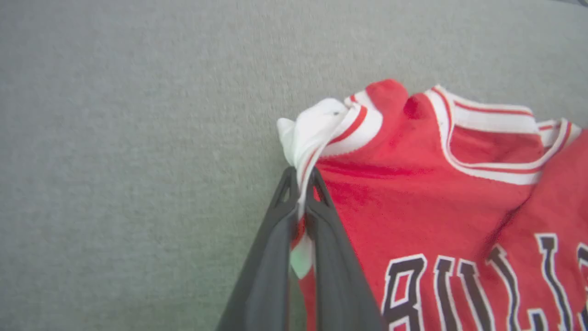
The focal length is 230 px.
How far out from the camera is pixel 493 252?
0.139 m

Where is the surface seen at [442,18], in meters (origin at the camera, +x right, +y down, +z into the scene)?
(0.152, -0.143, 0.223)

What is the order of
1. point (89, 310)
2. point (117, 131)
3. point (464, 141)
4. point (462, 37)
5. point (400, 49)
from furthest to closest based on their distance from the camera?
point (462, 37), point (400, 49), point (464, 141), point (117, 131), point (89, 310)

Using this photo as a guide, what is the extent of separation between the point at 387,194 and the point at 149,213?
0.459 ft

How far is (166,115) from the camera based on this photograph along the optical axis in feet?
0.477

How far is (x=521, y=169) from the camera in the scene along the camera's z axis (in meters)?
0.156

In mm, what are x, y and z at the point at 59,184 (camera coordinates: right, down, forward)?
(-138, 16, 125)

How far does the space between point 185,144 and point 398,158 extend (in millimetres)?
132

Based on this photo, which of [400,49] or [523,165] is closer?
[523,165]

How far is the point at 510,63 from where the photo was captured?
0.206 m

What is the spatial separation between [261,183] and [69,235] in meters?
0.108

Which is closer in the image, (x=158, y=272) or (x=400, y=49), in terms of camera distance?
(x=158, y=272)

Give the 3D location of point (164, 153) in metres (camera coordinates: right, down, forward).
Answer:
(-0.079, -0.003, 0.136)

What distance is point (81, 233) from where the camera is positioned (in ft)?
0.382

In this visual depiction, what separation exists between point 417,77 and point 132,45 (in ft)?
0.742

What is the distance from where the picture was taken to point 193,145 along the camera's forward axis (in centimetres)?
13.9

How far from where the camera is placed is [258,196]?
0.132 meters

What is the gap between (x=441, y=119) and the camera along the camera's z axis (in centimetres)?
15.3

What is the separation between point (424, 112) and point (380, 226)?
83 mm

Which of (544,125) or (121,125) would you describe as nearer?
(121,125)

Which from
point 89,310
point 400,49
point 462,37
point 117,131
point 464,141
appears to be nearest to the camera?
point 89,310

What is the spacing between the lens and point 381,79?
0.175 meters

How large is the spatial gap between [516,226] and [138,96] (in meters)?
0.268
